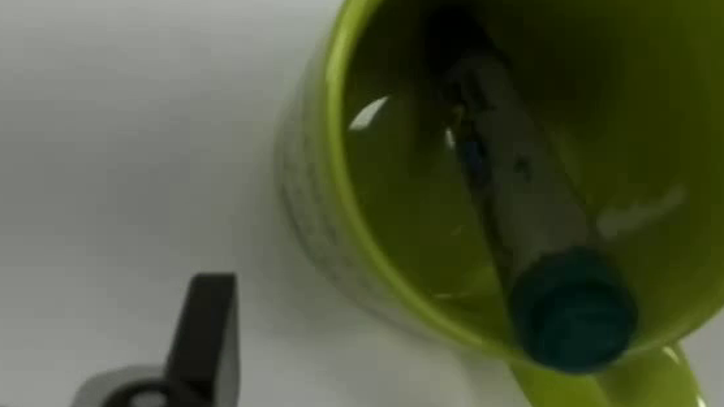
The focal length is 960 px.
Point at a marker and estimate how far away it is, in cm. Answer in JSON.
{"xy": [572, 312], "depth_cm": 14.8}
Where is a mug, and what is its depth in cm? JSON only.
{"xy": [630, 20], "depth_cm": 20.0}
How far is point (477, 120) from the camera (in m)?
0.193
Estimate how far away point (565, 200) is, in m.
0.165
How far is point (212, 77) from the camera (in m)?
0.249
